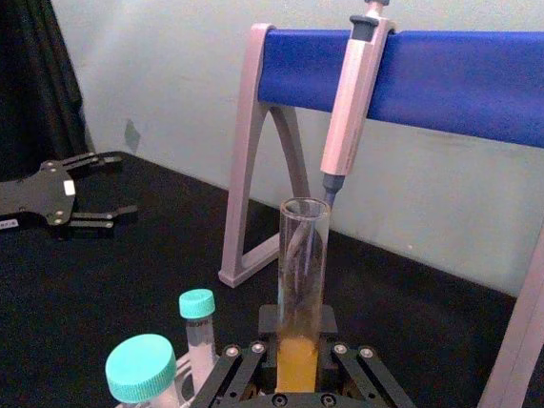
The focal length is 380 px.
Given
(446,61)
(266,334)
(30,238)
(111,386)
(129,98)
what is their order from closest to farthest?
(266,334)
(111,386)
(446,61)
(30,238)
(129,98)

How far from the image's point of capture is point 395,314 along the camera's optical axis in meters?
0.387

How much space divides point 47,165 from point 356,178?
35.2cm

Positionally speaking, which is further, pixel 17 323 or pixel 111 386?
pixel 17 323

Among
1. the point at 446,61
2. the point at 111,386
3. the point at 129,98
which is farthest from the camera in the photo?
the point at 129,98

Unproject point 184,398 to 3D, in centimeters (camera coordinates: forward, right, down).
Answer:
(24.1, -5.6, 12.4)

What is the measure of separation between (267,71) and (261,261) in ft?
0.725

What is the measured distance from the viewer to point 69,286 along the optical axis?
1.451ft

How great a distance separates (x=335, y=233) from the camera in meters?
0.528

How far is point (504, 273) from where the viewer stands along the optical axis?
1.322 feet

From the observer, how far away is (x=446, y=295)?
0.408 metres

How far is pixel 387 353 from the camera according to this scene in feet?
1.129

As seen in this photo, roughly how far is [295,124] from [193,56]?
27.2 cm

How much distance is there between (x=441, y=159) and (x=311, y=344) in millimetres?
330

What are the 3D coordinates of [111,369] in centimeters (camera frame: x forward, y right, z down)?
(19.0, -8.0, 8.3)

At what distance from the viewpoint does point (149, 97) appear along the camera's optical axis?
28.57 inches

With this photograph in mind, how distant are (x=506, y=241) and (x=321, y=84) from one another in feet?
0.849

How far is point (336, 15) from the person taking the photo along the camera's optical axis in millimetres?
417

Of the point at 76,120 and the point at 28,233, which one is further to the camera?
the point at 76,120

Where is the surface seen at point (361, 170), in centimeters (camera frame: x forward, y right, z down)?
(47.4, 11.4, -4.3)

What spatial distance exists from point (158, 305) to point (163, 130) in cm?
42.4

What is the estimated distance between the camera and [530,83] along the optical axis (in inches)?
8.85

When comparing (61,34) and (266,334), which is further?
(61,34)
